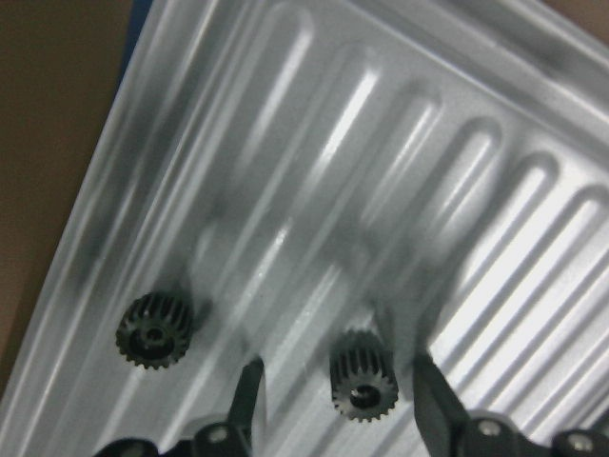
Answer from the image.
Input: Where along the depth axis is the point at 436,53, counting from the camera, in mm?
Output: Approx. 119 millimeters
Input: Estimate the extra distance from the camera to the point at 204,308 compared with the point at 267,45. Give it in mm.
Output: Approx. 26 millimeters
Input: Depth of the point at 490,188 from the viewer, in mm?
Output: Approx. 131 millimeters
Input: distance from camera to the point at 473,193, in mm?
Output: Approx. 131 millimeters
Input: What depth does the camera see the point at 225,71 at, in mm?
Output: Approx. 121 millimeters
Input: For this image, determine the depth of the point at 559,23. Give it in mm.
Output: Approx. 115 millimeters
